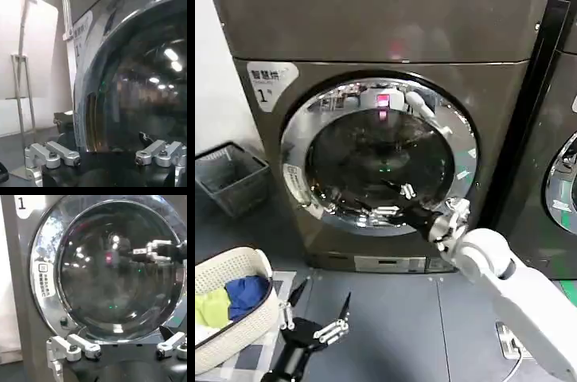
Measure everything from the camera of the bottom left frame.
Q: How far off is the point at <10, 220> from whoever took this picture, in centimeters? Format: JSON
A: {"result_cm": 52.6}
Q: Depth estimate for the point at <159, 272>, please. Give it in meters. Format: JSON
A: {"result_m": 0.555}
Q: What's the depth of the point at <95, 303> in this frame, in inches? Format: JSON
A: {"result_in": 22.8}
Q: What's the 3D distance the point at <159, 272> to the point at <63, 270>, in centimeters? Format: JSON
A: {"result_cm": 32.3}
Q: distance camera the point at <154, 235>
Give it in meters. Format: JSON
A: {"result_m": 0.539}
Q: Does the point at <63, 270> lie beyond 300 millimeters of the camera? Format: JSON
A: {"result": true}
